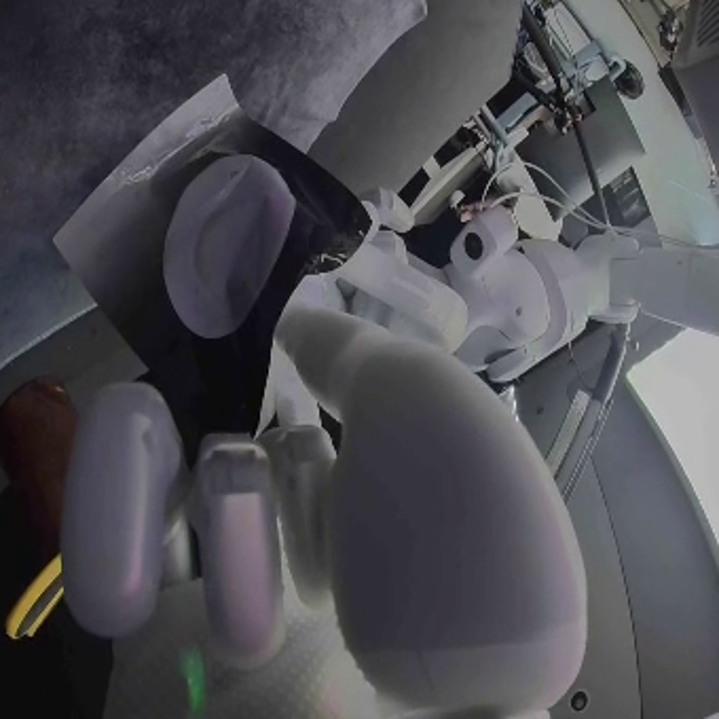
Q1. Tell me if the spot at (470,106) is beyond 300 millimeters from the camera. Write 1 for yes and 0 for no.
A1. 1

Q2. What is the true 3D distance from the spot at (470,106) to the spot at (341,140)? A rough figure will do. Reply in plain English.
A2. Taking depth into account, the spot at (470,106) and the spot at (341,140) are 358 millimeters apart.

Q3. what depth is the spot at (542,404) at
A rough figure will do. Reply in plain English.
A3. The photo places the spot at (542,404) at a depth of 2205 millimeters.

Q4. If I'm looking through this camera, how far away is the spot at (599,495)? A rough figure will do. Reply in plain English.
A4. The spot at (599,495) lies at roughly 1260 millimeters from the camera.

